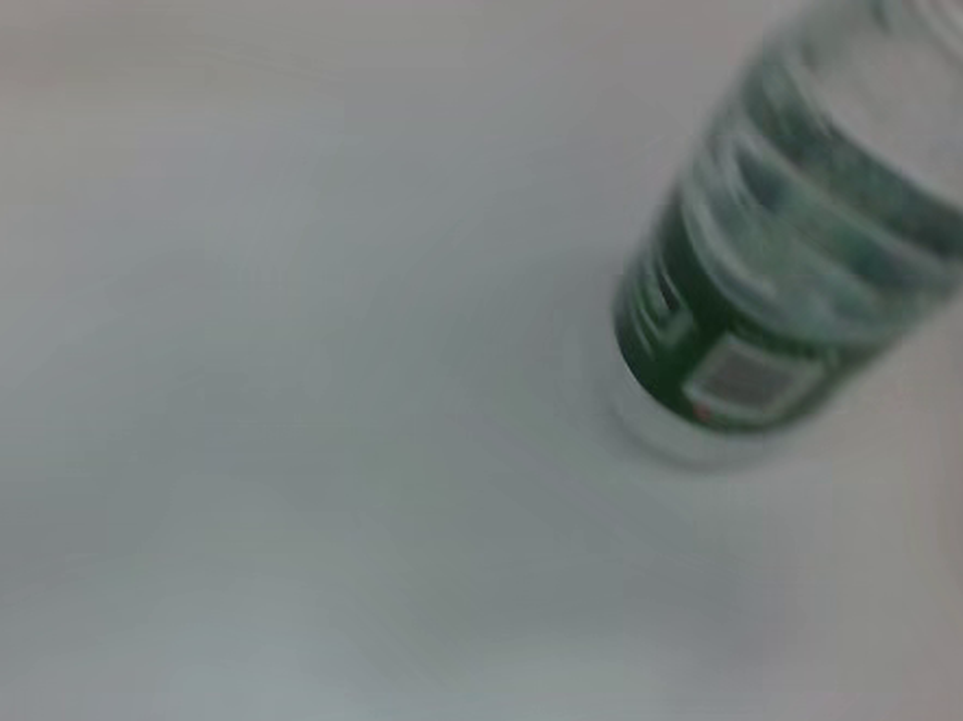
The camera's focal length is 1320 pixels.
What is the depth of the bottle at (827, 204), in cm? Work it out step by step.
Physical size ≈ 5.6 cm
Edges: (725, 102), (933, 310)
Size in pixels = √((933 - 725)² + (310 - 102)²) = 294 px
Depth = focal length × physical size / size in pixels = 1320 × 5.6 / 294 = 25.1 cm
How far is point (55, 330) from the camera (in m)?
0.341
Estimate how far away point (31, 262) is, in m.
0.347
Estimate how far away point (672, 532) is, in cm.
33.5
